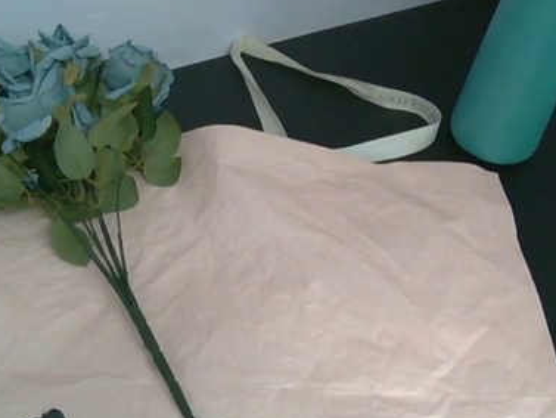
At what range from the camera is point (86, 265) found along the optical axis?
0.490 meters

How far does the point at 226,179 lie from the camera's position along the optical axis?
21.37 inches

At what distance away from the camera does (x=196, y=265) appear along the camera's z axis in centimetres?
49.4

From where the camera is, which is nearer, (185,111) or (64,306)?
(64,306)

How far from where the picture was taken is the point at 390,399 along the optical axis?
417 mm

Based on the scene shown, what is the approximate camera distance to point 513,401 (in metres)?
0.419

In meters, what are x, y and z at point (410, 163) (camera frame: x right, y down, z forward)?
(0.138, -0.047, 0.594)

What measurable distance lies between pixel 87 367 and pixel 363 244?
0.244m

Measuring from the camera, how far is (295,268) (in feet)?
1.597

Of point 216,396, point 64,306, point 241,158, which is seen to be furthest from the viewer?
point 241,158

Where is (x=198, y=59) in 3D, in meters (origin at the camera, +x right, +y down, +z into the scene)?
(-0.091, -0.173, 0.700)

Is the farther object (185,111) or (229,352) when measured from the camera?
(185,111)

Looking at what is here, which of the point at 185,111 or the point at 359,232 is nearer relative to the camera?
the point at 359,232

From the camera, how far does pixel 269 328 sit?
0.450 metres

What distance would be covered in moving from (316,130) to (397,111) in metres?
0.105

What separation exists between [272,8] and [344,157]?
23.1cm

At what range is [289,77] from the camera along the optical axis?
0.690 metres

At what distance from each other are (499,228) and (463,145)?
112 mm

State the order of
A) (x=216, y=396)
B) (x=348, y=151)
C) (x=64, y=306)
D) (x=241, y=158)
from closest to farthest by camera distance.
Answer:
(x=216, y=396), (x=64, y=306), (x=241, y=158), (x=348, y=151)

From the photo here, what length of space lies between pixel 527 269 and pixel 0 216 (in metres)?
0.468

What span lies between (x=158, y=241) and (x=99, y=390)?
14.2cm

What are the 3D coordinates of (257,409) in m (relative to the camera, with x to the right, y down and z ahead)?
(-0.015, 0.144, 0.409)

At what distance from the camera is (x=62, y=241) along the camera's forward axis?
1.629ft
